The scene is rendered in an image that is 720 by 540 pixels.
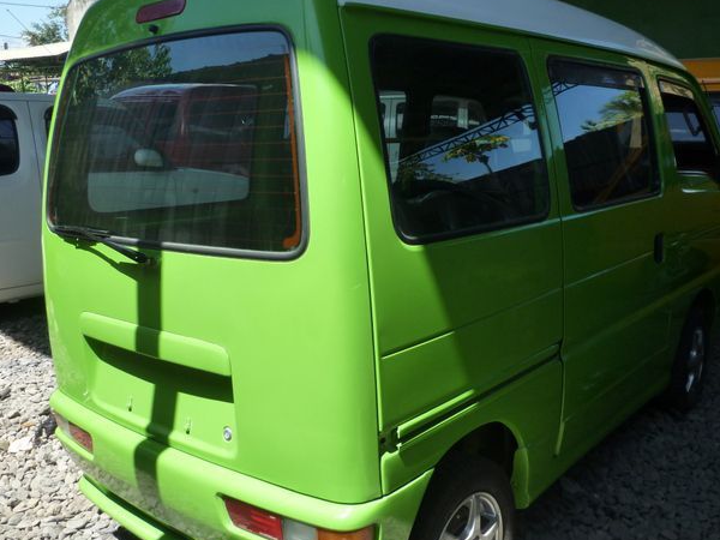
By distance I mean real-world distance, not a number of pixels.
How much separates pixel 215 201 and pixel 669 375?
9.61 ft

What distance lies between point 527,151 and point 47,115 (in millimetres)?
4784

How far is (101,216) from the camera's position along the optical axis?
2.45 meters

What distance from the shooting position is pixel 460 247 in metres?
2.10

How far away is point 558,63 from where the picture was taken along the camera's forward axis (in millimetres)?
2654

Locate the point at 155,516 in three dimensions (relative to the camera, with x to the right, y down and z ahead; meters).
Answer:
(-0.68, 0.82, 2.35)

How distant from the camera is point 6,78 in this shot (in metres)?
34.9

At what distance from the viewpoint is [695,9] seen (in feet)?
42.5

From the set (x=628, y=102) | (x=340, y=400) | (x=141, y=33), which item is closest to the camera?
(x=340, y=400)

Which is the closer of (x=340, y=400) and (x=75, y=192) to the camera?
(x=340, y=400)

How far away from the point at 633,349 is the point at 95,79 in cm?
256

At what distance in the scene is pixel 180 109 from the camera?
217 cm

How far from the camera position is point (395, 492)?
6.27 feet

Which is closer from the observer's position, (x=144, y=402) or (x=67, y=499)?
(x=144, y=402)

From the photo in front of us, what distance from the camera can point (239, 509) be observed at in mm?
2011

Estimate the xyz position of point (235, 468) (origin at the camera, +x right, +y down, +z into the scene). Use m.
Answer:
(-0.36, 0.57, 2.02)

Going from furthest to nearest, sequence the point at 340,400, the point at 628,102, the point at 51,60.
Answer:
the point at 51,60 → the point at 628,102 → the point at 340,400

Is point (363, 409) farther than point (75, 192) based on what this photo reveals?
No

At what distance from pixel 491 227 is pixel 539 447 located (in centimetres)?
90

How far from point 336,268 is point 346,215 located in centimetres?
14

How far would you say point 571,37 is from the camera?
108 inches

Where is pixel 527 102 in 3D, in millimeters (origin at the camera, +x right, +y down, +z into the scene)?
(595, -594, 2462)

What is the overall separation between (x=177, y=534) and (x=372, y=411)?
101 centimetres
